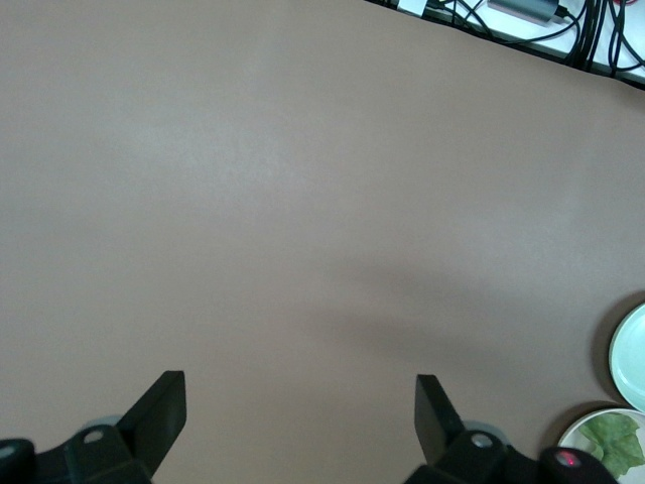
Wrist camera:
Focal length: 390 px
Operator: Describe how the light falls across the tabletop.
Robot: The light is soft and slightly uneven, with a faint glare and some blurry shadows on the surface.
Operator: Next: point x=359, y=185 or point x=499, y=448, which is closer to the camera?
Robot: point x=499, y=448
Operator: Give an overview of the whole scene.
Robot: A mostly empty, plain beige surface fills the view, with two black gripper parts reaching in from the bottom edge. At the right edge are a pale green round dish and a whitish dish holding a green leaf, both partly cut off. Black cables and a grey cylindrical object sit in the top right corner.
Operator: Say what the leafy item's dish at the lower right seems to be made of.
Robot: It looks like smooth ceramic or plastic, though the photo doesn't make clear which.
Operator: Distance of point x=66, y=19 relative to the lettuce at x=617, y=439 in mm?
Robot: 1068
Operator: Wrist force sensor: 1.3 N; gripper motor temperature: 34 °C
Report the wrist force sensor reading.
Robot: The wrist force sensor reads 1.3 N.
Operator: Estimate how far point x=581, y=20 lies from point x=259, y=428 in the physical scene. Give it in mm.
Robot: 799
